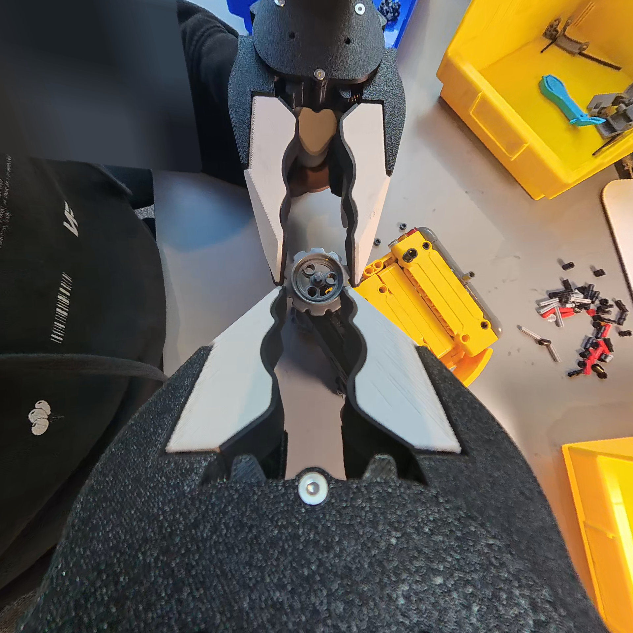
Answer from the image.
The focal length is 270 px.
Q1. What is the Euclidean distance between the spot at [49, 551] and the spot at [619, 525]?
A) 0.181 m B) 0.457 m C) 0.288 m D) 0.725 m
A1. B

Q2. What is the Euclidean distance between the spot at [606, 557] and the spot at [409, 140]?
A) 0.257 m B) 0.453 m
A2. B

Q3. What is the Euclidean distance between the spot at [144, 252] and the spot at [286, 583]?
A) 0.926 m B) 0.522 m C) 0.295 m D) 1.641 m
A3. C

Q4. Tell me how much more distant the spot at [409, 140] is than the spot at [111, 322].
A) 0.061 m B) 0.501 m C) 0.123 m D) 0.248 m
A4. C

Q5. The spot at [619, 525] — depth?
A) 0.114 m B) 0.396 m C) 0.213 m D) 0.739 m
A5. C

